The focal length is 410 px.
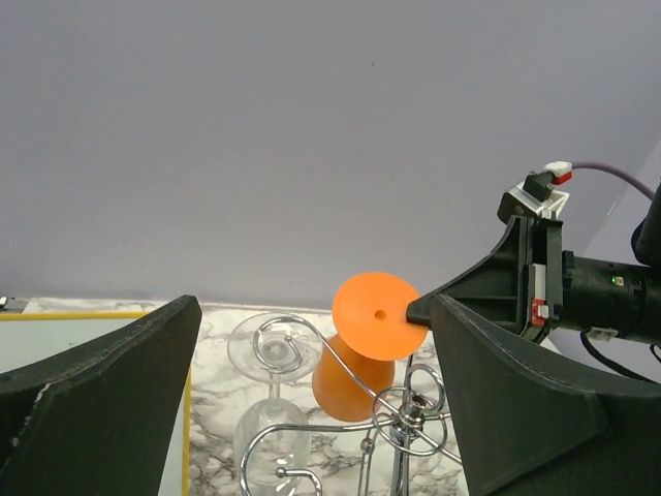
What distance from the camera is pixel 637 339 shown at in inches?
11.23

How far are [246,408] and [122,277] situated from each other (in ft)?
1.117

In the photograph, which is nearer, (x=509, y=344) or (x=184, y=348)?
(x=509, y=344)

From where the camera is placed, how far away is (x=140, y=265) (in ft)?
2.401

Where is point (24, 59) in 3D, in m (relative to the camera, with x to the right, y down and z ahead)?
(-0.403, -0.252, 0.521)

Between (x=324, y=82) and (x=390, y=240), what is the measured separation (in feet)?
1.086

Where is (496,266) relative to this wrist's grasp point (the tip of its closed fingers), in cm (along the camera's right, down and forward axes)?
(13.1, -0.9, 16.1)

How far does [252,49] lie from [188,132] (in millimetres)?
157

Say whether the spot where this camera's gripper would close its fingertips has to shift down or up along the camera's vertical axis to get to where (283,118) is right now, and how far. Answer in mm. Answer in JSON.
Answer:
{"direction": "up", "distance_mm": 228}

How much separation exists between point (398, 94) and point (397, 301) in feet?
1.412

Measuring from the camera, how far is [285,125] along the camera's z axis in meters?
0.635

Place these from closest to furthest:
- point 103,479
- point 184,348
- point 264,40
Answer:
point 103,479
point 184,348
point 264,40

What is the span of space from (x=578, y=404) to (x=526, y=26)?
0.712 metres

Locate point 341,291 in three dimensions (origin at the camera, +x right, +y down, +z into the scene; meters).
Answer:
(0.006, 0.031, 0.323)

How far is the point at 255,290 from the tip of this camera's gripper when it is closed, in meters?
0.687

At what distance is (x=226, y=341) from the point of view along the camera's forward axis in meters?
0.733

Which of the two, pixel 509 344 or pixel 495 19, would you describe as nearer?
pixel 509 344

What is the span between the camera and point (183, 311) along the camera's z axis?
0.132 meters

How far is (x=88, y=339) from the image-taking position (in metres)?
0.392

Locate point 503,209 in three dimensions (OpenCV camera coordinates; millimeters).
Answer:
(162, -42, 385)

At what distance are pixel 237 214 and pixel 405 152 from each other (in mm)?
312

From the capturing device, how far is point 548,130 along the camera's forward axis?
2.398ft

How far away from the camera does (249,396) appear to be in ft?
2.119

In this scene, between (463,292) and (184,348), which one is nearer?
(184,348)

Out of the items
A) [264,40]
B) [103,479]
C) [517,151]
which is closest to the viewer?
[103,479]

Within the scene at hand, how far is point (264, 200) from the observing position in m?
0.704

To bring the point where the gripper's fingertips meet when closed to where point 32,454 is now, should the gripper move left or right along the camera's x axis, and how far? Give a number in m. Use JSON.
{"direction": "left", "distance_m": 0.043}
